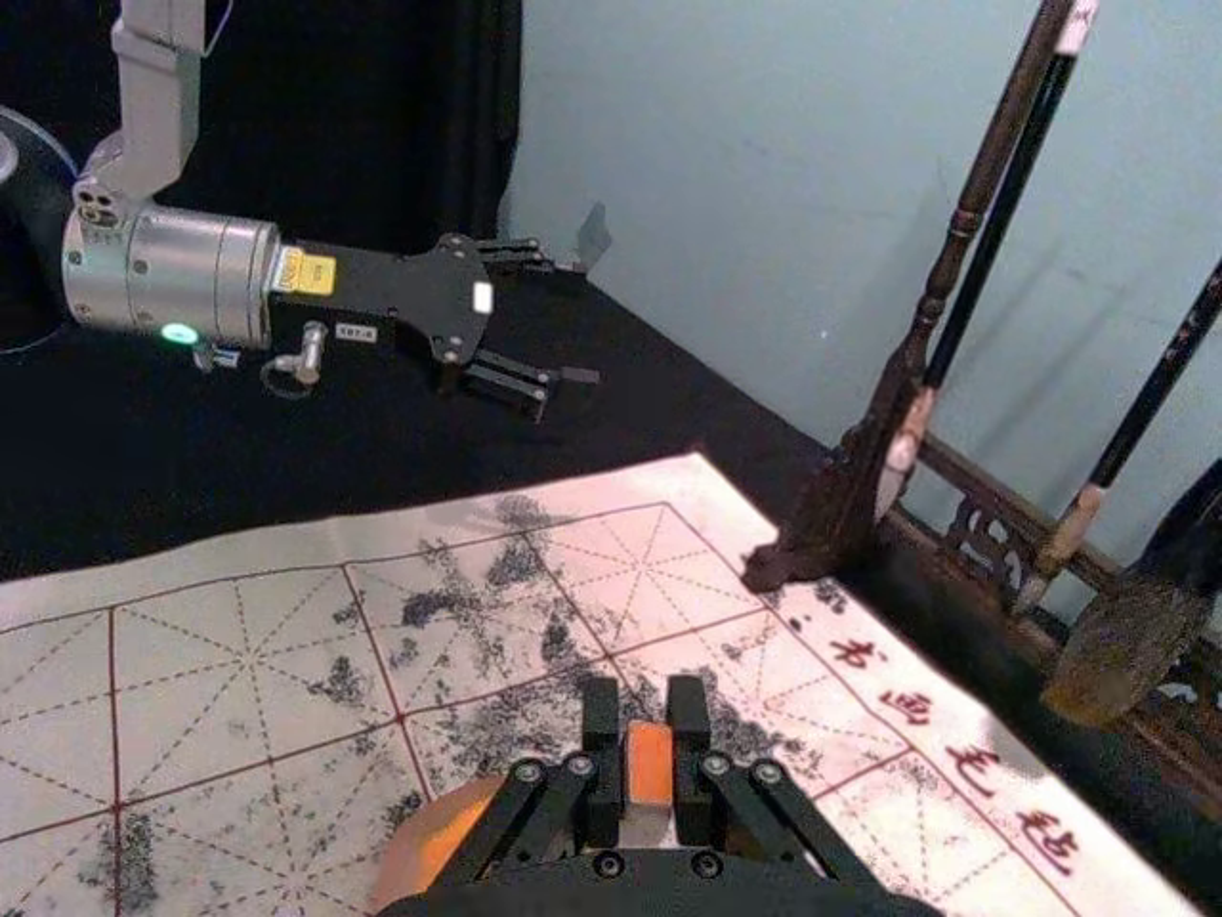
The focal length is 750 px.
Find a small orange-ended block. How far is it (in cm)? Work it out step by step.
Pixel: (652, 744)
Opposite edges: (650, 723), (650, 807)
Size in pixels = 807 - 723 = 84 px
Physical size ≈ 1.5 cm
Depth = focal length * physical size / size in pixels = 750 * 1.5 / 84 = 13.4 cm
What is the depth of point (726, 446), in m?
0.535
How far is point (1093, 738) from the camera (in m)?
0.343
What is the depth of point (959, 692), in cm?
35.8
